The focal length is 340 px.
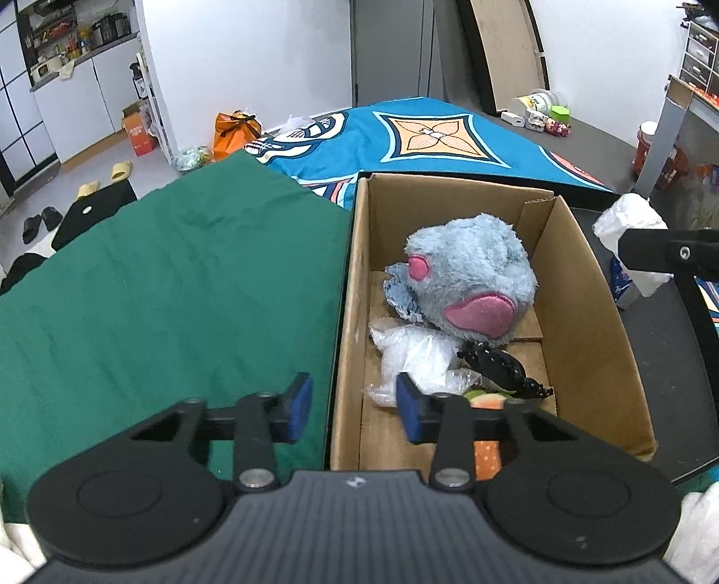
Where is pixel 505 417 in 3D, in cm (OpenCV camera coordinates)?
(4.3, 3.3, 8.4)

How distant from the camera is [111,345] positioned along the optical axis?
10.43 inches

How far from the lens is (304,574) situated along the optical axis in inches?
1.43

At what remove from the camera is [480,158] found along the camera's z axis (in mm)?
436

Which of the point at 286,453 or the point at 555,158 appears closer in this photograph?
the point at 286,453

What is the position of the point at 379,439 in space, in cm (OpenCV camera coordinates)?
(1.6, 8.9, 20.1)

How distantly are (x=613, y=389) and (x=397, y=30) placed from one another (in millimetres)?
1474

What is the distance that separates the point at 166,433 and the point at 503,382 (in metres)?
0.18

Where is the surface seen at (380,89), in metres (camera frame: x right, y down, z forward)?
(0.124, -0.989, 1.345)

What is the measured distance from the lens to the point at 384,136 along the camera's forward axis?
482mm

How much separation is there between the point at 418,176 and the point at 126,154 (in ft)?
6.94

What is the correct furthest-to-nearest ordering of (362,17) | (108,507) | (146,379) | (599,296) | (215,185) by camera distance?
(362,17) > (215,185) > (146,379) > (599,296) > (108,507)

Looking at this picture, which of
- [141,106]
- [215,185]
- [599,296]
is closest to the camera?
[599,296]

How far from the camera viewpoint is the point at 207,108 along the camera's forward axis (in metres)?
1.11

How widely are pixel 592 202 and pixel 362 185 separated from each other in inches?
12.91

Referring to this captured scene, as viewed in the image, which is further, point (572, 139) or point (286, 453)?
point (572, 139)

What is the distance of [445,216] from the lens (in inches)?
9.43

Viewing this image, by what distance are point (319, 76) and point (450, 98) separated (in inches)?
38.65

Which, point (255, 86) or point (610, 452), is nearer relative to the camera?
point (610, 452)

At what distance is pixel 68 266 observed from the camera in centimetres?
33.5

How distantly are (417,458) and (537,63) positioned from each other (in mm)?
1078

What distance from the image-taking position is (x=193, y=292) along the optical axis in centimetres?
30.4

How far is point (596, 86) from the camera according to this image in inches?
23.78
